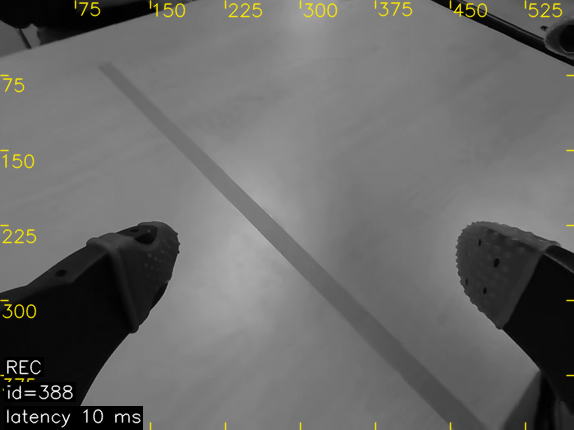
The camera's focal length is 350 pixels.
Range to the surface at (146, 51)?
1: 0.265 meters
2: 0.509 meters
2: 0.509 meters
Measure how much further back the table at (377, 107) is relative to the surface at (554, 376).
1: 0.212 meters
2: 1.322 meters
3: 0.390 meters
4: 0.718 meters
3: 0.390 meters
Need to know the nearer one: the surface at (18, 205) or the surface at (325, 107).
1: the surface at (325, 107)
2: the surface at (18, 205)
2: the surface at (18, 205)
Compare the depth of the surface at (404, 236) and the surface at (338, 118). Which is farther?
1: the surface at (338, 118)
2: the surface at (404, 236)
1: the surface at (338, 118)
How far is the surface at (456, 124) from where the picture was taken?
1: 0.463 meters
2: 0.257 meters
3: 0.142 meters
1: 0.463 meters
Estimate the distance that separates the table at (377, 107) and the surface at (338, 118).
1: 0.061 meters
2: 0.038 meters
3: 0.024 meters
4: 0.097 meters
1: 0.061 meters
